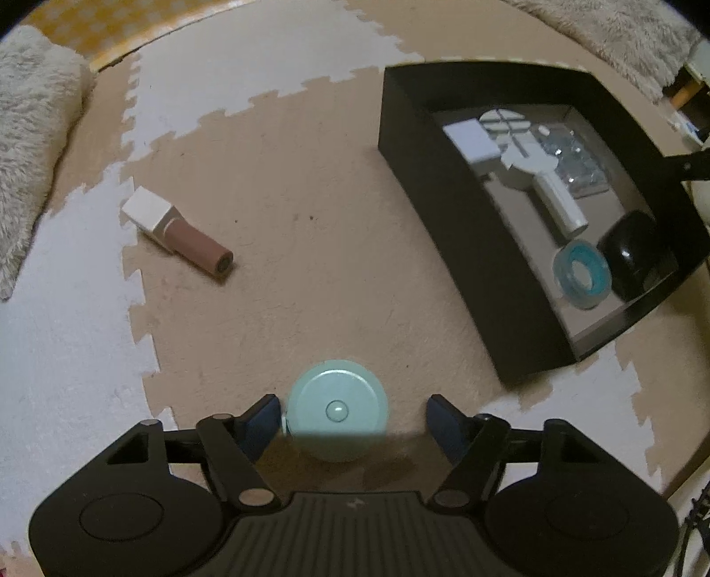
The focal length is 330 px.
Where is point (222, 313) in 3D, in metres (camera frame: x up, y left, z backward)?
(0.006, 0.075, -0.180)

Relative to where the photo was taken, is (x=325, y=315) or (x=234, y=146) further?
(x=234, y=146)

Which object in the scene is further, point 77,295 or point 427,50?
point 427,50

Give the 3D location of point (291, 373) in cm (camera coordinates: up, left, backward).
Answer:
(-2.6, 3.3, -17.3)

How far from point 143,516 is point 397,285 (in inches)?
6.50

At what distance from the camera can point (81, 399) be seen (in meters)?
0.162

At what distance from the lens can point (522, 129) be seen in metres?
0.195

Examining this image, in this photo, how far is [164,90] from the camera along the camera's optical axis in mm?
237

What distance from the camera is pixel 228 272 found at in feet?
0.610

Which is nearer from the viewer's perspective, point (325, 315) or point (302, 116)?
point (325, 315)

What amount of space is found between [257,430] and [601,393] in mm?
208

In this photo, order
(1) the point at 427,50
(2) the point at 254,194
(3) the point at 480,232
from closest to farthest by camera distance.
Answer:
(3) the point at 480,232 < (2) the point at 254,194 < (1) the point at 427,50

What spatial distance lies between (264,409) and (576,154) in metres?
0.299

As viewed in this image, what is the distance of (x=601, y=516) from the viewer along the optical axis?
1.71 inches

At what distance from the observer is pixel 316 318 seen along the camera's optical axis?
0.593 feet

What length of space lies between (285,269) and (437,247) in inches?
3.56

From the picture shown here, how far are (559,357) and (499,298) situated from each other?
4.1cm

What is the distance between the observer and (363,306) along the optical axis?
18.3cm

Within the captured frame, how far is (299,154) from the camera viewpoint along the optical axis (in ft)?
0.686

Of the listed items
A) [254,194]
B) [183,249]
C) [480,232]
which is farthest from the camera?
[254,194]

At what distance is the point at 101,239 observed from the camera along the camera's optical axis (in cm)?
19.2

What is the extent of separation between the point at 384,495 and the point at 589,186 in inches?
10.83

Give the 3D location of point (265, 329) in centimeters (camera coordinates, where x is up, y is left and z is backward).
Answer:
(-0.3, 4.8, -17.8)
